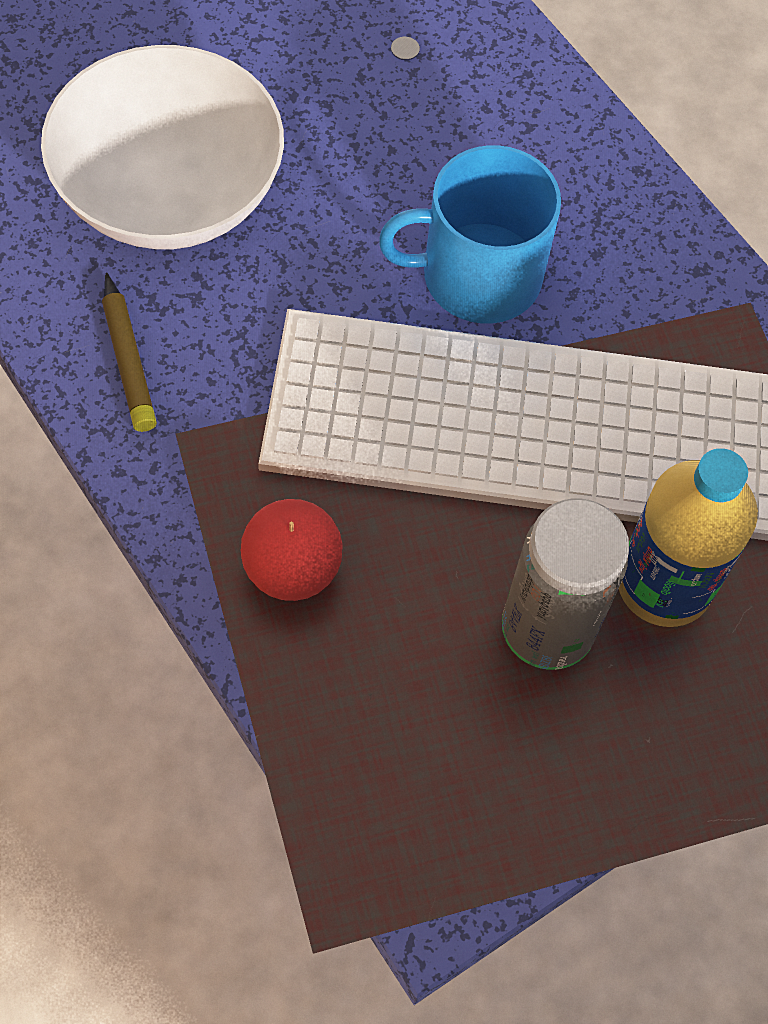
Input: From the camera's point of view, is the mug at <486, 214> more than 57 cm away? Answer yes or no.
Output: Yes.
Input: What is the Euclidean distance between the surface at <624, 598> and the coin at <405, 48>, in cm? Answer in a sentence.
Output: Taking depth into account, the surface at <624, 598> and the coin at <405, 48> are 50.4 cm apart.
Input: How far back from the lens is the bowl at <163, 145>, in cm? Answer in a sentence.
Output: The distance between the lens and the bowl at <163, 145> is 125.2 cm.
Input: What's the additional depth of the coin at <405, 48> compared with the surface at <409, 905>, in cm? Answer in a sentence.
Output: The coin at <405, 48> is farther from the camera than the surface at <409, 905> by 29.8 cm.
